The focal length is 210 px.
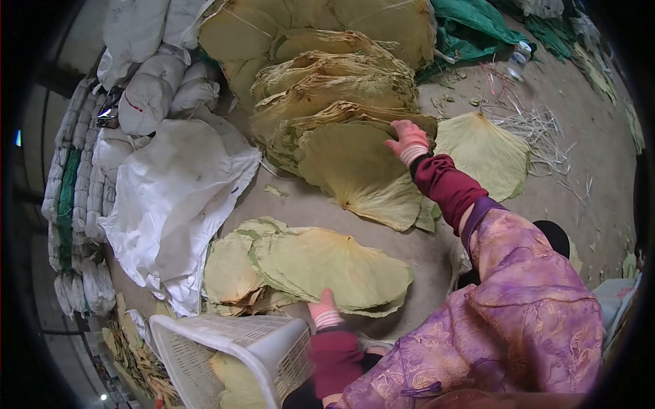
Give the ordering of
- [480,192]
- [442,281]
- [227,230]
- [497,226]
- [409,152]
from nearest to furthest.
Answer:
[497,226], [480,192], [409,152], [442,281], [227,230]

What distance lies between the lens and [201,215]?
83.1cm

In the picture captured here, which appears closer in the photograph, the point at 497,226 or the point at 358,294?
the point at 497,226

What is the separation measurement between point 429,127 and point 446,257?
1.330 ft

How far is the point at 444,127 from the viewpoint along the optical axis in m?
0.636

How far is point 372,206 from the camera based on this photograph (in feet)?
2.232

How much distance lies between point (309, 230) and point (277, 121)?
1.182 feet

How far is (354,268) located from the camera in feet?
1.823

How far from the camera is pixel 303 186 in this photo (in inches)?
30.08

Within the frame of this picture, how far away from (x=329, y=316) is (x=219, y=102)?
114.3cm

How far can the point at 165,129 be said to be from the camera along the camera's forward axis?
780 millimetres

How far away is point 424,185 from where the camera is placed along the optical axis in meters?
0.406

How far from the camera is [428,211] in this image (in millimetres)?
616

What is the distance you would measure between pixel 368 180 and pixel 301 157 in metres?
0.222

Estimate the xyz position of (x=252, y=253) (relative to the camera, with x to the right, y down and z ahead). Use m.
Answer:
(-0.238, 0.155, 0.587)

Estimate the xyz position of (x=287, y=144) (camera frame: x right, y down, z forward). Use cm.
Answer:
(-13.6, -17.6, 62.3)

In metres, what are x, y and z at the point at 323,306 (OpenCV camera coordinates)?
(-0.017, 0.231, 0.427)

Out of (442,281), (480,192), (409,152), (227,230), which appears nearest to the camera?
(480,192)

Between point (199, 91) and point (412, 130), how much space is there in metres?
1.074

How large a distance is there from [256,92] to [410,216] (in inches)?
26.66

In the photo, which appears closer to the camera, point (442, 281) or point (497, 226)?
point (497, 226)

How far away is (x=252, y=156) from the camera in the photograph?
833mm

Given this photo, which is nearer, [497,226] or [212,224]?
[497,226]
